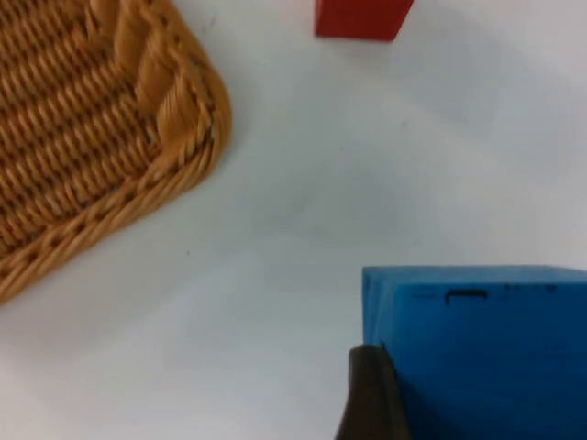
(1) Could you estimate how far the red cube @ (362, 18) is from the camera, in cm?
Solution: 31.5
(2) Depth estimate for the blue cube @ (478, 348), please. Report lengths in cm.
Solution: 10.3
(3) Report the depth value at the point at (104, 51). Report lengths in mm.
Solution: 307
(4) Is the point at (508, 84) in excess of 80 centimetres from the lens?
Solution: no
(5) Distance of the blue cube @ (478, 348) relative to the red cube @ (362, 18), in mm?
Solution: 255
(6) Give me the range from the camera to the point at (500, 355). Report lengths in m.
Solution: 0.103
